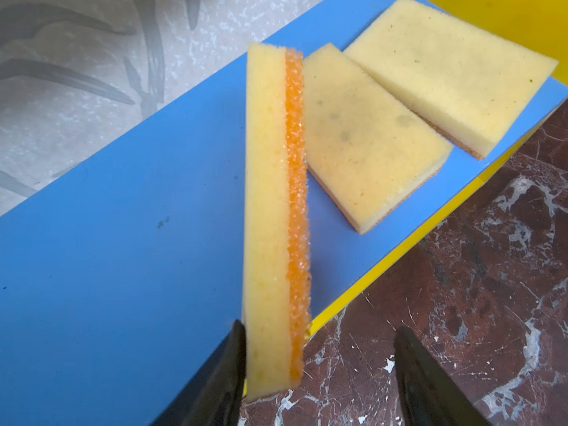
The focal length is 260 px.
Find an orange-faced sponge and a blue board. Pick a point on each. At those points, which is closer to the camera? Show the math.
Orange-faced sponge: pixel (277, 282), depth ≈ 8.7 cm
Blue board: pixel (97, 282), depth ≈ 16.9 cm
Comparison: 8.7 < 16.9
Closer to the camera: orange-faced sponge
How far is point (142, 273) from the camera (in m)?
0.167
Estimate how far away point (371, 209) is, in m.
0.143
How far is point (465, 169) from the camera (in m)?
0.167
